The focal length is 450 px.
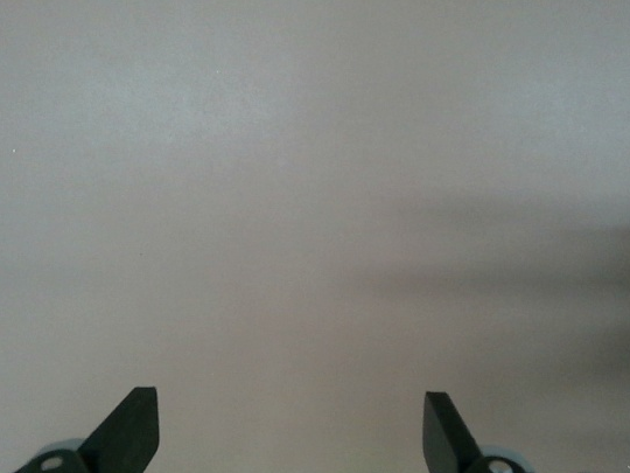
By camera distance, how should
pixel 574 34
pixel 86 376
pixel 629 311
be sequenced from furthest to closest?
1. pixel 86 376
2. pixel 629 311
3. pixel 574 34

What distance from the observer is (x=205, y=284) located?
61.6 centimetres

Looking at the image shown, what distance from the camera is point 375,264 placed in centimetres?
60.2

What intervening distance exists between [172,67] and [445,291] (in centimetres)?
45.4

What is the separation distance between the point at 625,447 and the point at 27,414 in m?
0.875

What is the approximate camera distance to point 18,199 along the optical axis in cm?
60.3

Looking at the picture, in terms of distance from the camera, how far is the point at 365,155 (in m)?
0.577

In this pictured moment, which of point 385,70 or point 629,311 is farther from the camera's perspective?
point 629,311

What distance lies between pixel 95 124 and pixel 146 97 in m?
0.077

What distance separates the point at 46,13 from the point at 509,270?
670mm

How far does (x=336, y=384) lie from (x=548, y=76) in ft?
1.599

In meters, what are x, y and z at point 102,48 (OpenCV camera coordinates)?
(-0.264, -0.233, 0.565)

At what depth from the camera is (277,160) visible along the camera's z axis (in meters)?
0.582

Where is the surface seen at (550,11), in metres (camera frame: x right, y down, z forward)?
(0.281, -0.269, 0.538)

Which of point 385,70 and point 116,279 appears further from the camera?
point 116,279

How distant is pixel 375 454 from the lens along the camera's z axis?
0.652 meters

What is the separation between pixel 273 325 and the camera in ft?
2.043

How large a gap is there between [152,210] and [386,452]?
1.566ft

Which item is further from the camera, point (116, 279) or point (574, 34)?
point (116, 279)

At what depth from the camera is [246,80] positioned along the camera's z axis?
56.6 centimetres

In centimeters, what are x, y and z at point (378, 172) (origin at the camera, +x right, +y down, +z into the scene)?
(8.1, -8.2, 58.0)

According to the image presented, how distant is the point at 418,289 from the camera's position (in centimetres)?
60.6

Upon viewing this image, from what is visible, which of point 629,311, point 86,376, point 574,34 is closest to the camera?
point 574,34
